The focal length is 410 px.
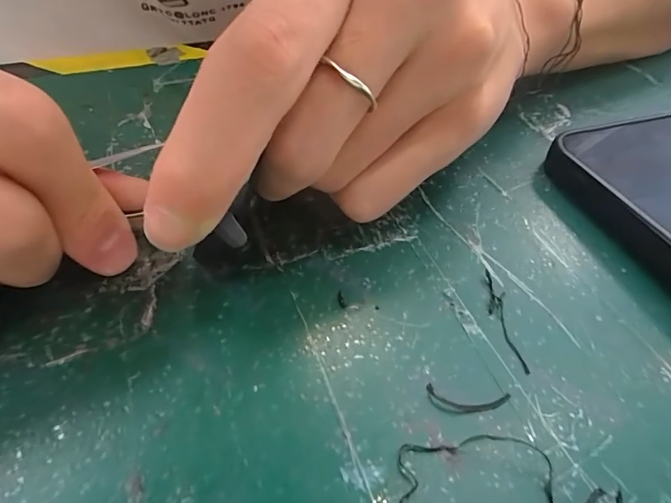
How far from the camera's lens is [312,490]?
0.085 m

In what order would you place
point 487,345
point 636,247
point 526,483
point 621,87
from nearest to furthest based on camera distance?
point 526,483
point 487,345
point 636,247
point 621,87

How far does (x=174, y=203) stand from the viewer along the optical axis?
0.278 feet

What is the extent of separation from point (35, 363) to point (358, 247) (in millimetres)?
90

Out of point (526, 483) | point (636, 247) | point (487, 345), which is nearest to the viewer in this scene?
point (526, 483)

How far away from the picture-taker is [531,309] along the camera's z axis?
11.6 cm

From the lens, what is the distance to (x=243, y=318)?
11.2cm

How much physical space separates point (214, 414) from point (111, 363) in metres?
0.030

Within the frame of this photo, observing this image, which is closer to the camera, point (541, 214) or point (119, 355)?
point (119, 355)

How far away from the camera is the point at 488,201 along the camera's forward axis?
0.148m

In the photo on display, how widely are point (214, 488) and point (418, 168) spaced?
9.4 cm

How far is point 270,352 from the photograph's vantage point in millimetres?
106

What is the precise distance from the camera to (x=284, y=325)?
0.111 meters

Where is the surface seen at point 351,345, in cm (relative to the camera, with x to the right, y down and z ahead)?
(0.4, 2.5, 10.8)

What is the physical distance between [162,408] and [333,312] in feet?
0.156

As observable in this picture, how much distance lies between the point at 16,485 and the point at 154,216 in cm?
6.1

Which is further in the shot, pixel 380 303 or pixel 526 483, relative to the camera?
pixel 380 303

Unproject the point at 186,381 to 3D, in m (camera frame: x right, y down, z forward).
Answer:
(-0.036, 0.032, 0.100)

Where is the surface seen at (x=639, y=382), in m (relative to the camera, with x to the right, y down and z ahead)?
(0.076, 0.033, 0.103)

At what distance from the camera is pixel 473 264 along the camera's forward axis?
12.6 centimetres

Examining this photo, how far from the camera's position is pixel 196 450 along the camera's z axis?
9.0 centimetres

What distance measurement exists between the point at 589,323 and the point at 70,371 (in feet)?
0.444

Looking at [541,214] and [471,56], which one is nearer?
[471,56]
